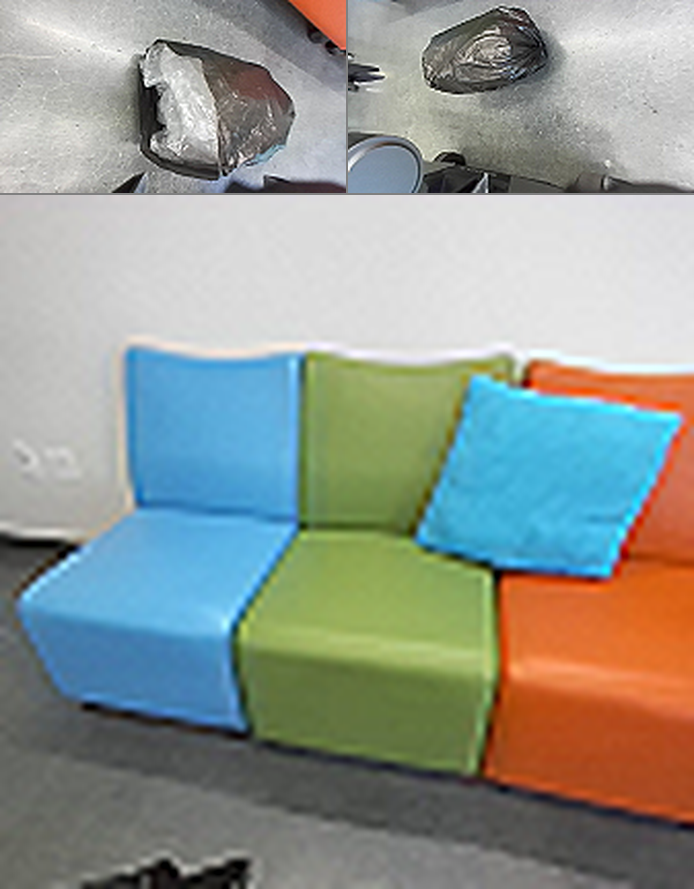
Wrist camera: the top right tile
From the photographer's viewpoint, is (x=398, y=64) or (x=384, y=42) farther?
(x=384, y=42)

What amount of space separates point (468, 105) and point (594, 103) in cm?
52.2

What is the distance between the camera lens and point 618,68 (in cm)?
49.5

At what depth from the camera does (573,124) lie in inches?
21.81

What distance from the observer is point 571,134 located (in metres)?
0.556

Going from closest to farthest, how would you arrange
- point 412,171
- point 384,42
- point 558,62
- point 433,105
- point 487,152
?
point 412,171, point 558,62, point 487,152, point 433,105, point 384,42

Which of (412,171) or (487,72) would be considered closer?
(412,171)

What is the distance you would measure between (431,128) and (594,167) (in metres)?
0.808

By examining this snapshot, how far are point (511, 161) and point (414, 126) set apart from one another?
2.294 ft

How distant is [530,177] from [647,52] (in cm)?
50.6

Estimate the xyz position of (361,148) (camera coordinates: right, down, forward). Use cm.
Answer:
(-21.9, 7.3, 25.5)

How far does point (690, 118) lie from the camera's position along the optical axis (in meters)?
0.411

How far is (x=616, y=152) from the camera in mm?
489

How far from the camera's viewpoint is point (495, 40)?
0.454 metres

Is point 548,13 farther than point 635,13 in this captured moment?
Yes

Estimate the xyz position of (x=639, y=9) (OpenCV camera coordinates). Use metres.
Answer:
(0.304, -0.224, 0.476)

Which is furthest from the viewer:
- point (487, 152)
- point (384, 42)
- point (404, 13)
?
point (384, 42)

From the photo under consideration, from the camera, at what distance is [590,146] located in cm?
52.6

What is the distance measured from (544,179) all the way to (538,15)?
547 mm

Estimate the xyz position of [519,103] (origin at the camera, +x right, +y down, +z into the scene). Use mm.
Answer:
(-2, 26, 662)

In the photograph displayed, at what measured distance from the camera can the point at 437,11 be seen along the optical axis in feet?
3.209

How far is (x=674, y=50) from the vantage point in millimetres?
433

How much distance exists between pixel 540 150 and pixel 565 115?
14.5 centimetres
